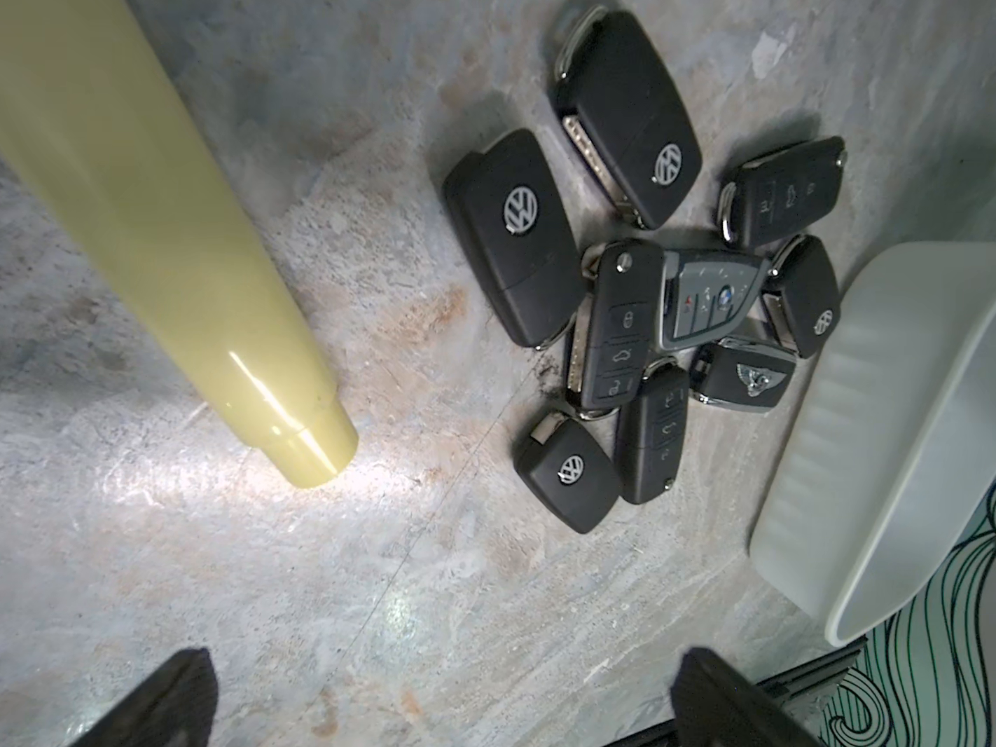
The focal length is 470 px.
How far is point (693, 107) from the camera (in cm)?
17.8
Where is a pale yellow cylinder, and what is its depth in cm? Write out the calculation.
Pixel: (102, 194)
Opposite edges: (75, 242), (201, 137)
Apparent size = √((201 - 75)² + (242 - 137)²) = 164 px
Physical size ≈ 3.1 cm
Distance = focal length · physical size / apparent size = 470 · 3.1 / 164 = 8.9 cm
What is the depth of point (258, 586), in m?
0.167
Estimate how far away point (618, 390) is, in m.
0.193
